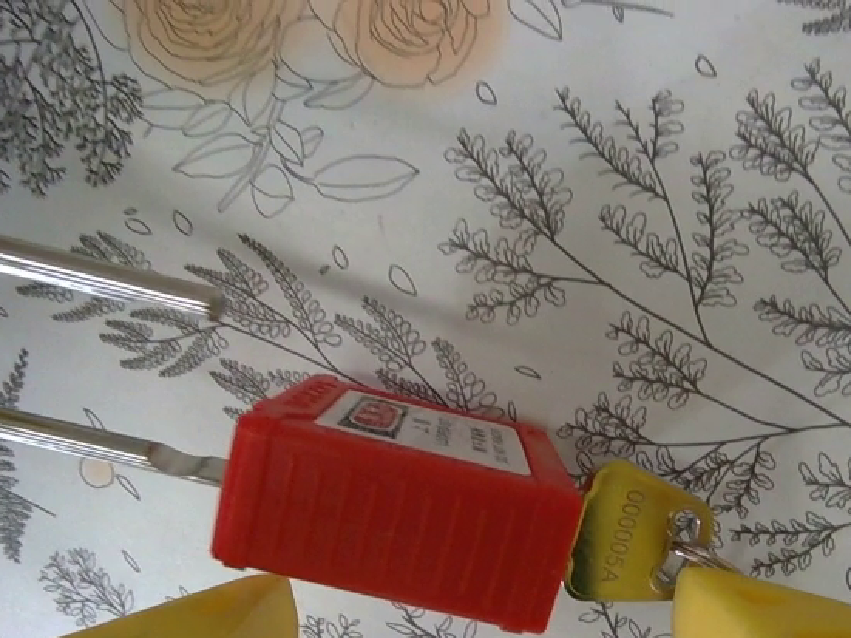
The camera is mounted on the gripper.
If a divider were set up midway between the thin metal shackle and the key seen at [620, 533], which compartment would the key seen at [620, 533] end up in, from the camera's view: right or left?
Right.
Which side of the key seen at [620, 533], left or right in the camera view, faces away from the thin metal shackle?
Right.
If this image were a map with north pointing up, which of the key seen at [620, 533] or the thin metal shackle would lie further north?
The thin metal shackle.
